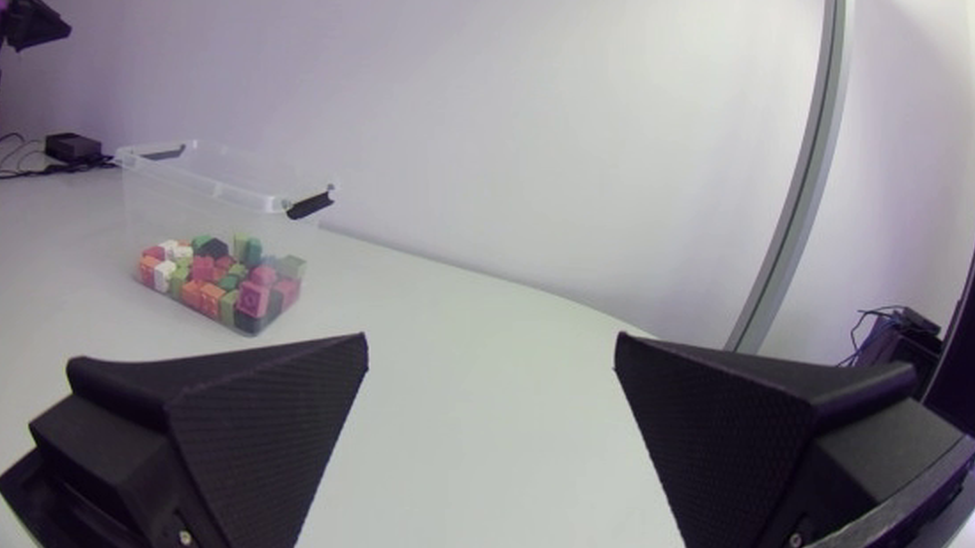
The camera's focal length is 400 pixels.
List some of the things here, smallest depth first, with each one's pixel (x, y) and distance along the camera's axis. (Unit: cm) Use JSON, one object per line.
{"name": "clear plastic box", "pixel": [218, 231], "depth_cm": 35.4}
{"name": "colored cube", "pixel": [202, 266], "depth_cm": 37.6}
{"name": "colored cube", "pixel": [163, 270], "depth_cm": 37.9}
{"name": "colored cube", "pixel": [192, 291], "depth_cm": 38.7}
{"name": "colored cube", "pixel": [211, 295], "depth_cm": 38.7}
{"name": "colored cube", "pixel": [265, 275], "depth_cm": 38.8}
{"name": "colored cube", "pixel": [254, 298], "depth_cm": 39.0}
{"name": "colored cube", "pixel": [291, 266], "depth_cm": 45.5}
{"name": "colored cube", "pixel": [289, 291], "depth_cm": 47.1}

